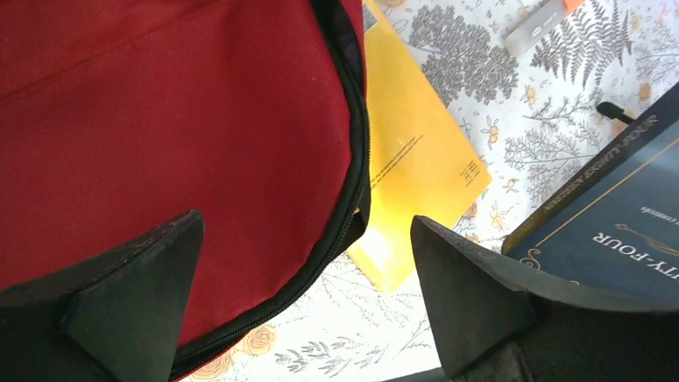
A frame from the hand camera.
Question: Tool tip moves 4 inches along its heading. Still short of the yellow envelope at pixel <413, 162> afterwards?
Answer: Yes

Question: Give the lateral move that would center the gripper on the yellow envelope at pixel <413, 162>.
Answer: Right: 3.6 inches

